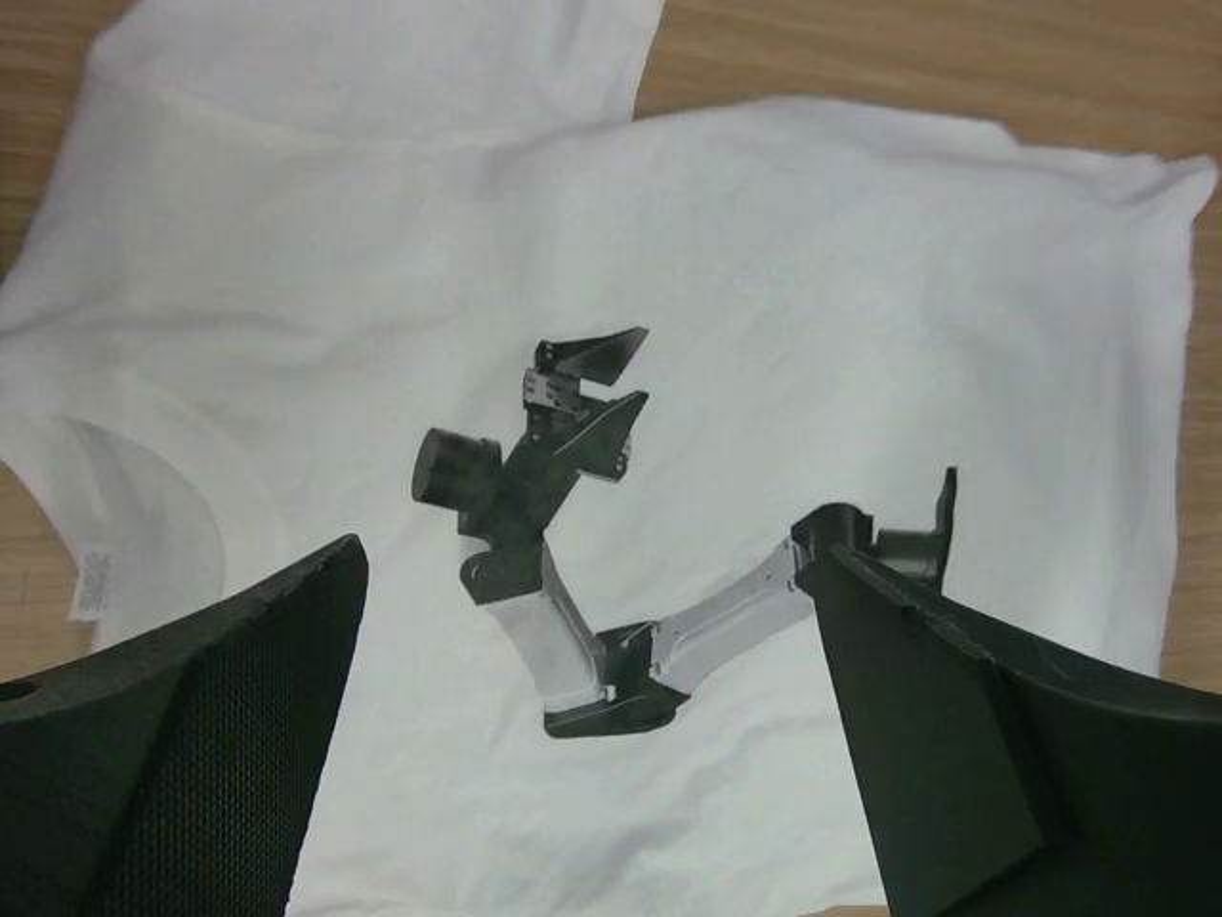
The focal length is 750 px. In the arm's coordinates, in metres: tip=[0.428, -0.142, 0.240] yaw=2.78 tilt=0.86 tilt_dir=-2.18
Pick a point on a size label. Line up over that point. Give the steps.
Size label: at (96, 558)
Where the gripper would land: (474, 475)
Offset right in the image ≈ -0.163 m
Offset up in the image ≈ -0.033 m
Image right, in the arm's axes = (cos(yaw), sin(yaw)) = (cos(2.78), sin(2.78)) = (-0.935, 0.354)
Image up, in the arm's axes = (-sin(yaw), cos(yaw)) = (-0.354, -0.935)
Move = offset right × image right + offset up × image up = -0.163 × (-0.935, 0.354) + (-0.033) × (-0.354, -0.935) = (0.164, -0.027) m
Target = tip + move = (0.428, -0.142) + (0.164, -0.027) = (0.592, -0.169) m
Distance to move = √(0.164² + (-0.027)²) = 0.166 m
Lined up before moving (within 0.02 m)? 0.166 ≥ 0.02, so no
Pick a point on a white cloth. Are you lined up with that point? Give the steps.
White cloth: at (319, 224)
Where the gripper would land: (474, 475)
Offset right in the image ≈ -0.068 m
Offset up in the image ≈ 0.114 m
Image right, in the arm's axes = (cos(yaw), sin(yaw)) = (cos(2.78), sin(2.78)) = (-0.935, 0.354)
Image up, in the arm's axes = (-sin(yaw), cos(yaw)) = (-0.354, -0.935)
Move = offset right × image right + offset up × image up = -0.068 × (-0.935, 0.354) + 0.114 × (-0.354, -0.935) = (0.023, -0.131) m
Target = tip + move = (0.428, -0.142) + (0.023, -0.131) = (0.451, -0.273) m
Distance to move = √(0.023² + (-0.131)²) = 0.133 m
Lined up (within 0.02 m)? 0.133 ≥ 0.02, so no
